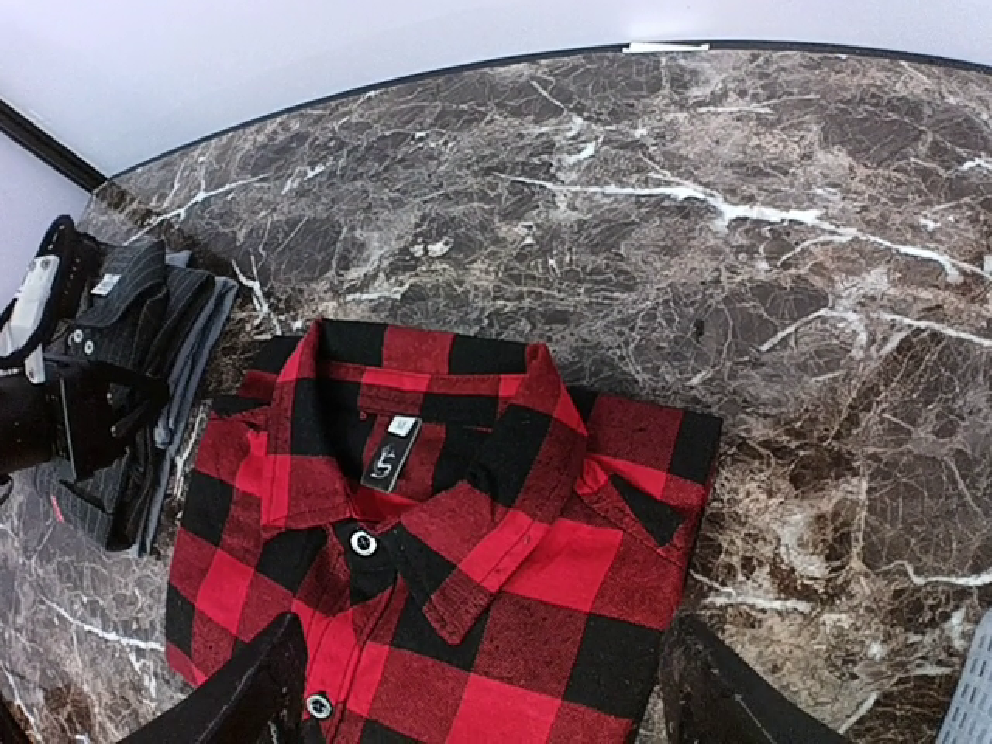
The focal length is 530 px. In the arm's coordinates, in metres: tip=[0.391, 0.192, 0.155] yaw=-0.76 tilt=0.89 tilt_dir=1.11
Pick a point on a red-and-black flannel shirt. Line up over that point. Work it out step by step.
Red-and-black flannel shirt: pixel (490, 600)
Spot straight below the gripper: (585, 607)
Error right in the picture: about -0.038 m
Error up in the picture: about 0.004 m
Picture right, in the arm's axes = (cos(yaw), sin(yaw)) = (cos(-0.76), sin(-0.76)) = (0.725, -0.689)
Picture up, in the arm's axes = (-sin(yaw), cos(yaw)) = (0.689, 0.725)
Move = error right * picture right + error up * picture up = -0.038 * (0.725, -0.689) + 0.004 * (0.689, 0.725) = (-0.025, 0.029) m
Goal = tip + move = (0.391, 0.192) + (-0.025, 0.029) = (0.366, 0.221) m
Length of the move = sqrt((-0.025)^2 + 0.029^2) = 0.038 m
Lined up before the move (within 0.02 m)? 0.038 >= 0.02, so no
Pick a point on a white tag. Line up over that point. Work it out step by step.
White tag: pixel (109, 282)
Spot straight below the gripper: (585, 607)
Error right in the picture: about -0.370 m
Error up in the picture: about 0.225 m
Picture right, in the arm's axes = (cos(yaw), sin(yaw)) = (cos(-0.76), sin(-0.76)) = (0.725, -0.689)
Picture up, in the arm's axes = (-sin(yaw), cos(yaw)) = (0.689, 0.725)
Move = error right * picture right + error up * picture up = -0.370 * (0.725, -0.689) + 0.225 * (0.689, 0.725) = (-0.113, 0.418) m
Goal = tip + move = (0.391, 0.192) + (-0.113, 0.418) = (0.278, 0.610) m
Length of the move = sqrt((-0.113)^2 + 0.418^2) = 0.433 m
Lined up before the move (within 0.02 m)? 0.433 >= 0.02, so no
